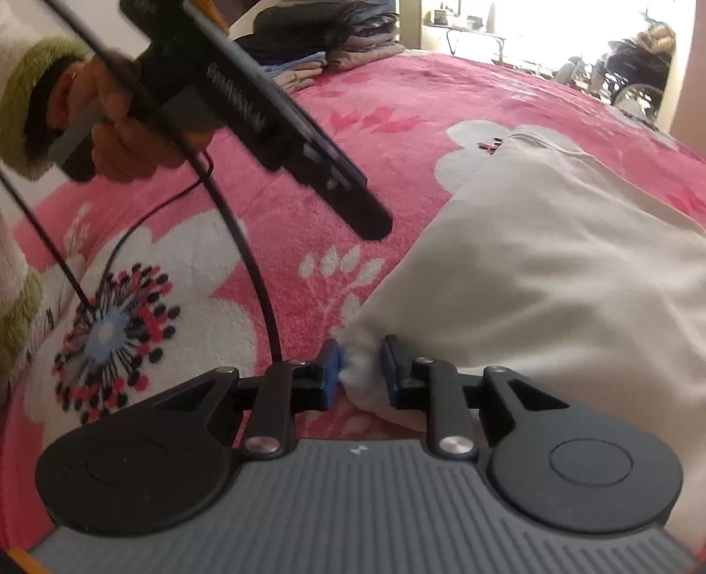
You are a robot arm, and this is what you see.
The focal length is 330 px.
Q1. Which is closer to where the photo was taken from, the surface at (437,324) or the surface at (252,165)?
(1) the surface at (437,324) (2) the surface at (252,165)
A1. (1)

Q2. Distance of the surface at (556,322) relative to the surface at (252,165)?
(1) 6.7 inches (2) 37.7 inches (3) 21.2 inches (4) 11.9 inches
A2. (4)

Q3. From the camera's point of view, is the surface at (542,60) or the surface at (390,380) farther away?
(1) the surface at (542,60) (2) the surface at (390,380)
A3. (1)

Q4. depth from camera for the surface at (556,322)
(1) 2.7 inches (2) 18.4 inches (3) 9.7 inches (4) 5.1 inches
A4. (4)

